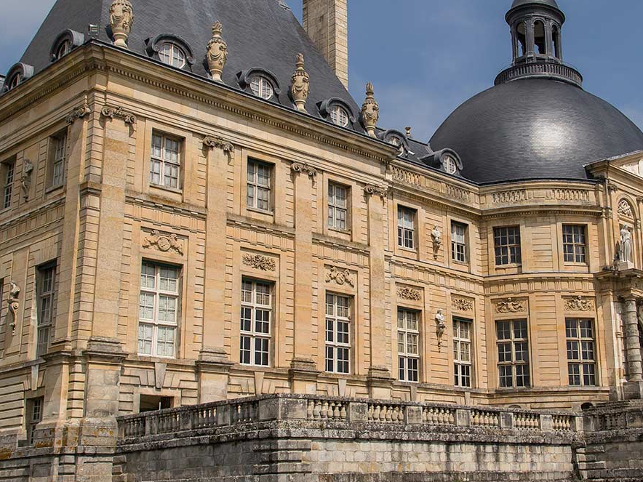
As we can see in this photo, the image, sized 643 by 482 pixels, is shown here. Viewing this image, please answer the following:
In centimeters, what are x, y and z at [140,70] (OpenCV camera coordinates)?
(-492, -471, 2743)

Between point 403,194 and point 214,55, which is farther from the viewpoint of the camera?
point 403,194

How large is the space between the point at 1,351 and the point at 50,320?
7.71 feet

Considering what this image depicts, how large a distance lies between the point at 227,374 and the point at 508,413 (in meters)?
7.88

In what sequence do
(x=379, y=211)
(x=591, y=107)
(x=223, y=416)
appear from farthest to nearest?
(x=591, y=107)
(x=379, y=211)
(x=223, y=416)

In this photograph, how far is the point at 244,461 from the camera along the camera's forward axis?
20.1 meters

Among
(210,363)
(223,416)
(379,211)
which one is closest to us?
(223,416)

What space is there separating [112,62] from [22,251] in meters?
6.08

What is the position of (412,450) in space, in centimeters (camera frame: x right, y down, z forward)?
(209, 477, 2192)

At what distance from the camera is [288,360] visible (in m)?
29.1

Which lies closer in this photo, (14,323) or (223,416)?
(223,416)

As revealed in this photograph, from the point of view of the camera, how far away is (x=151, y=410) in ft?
83.7

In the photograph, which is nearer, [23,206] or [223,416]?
[223,416]

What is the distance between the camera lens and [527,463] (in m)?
25.1

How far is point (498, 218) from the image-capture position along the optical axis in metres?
37.9

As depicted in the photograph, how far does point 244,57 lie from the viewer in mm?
31992

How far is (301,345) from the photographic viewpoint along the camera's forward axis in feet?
96.6

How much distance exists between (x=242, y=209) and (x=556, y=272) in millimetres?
13868

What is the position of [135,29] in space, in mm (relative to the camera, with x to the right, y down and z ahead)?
(-5363, -6187, 29120)

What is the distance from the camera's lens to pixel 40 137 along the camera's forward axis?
29.0 m

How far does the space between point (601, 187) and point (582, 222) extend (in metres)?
1.65

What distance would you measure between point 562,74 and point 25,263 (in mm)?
26465

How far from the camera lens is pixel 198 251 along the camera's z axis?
91.8 feet
